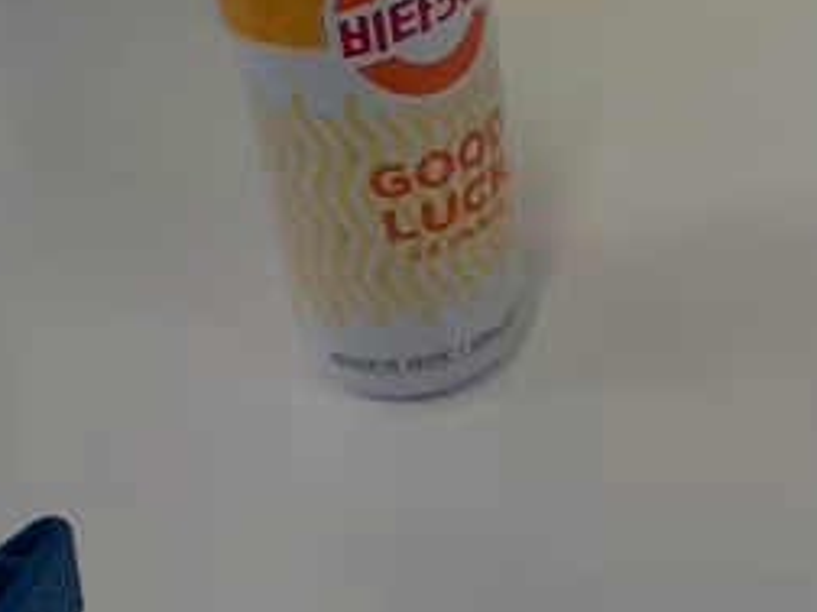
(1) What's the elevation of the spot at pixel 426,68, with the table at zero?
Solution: 8.0 centimetres.
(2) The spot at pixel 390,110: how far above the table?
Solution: 7.3 centimetres.
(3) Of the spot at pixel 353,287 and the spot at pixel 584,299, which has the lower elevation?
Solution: The spot at pixel 584,299.
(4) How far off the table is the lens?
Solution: 18.8 centimetres.
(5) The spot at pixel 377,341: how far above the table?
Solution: 2.0 centimetres.
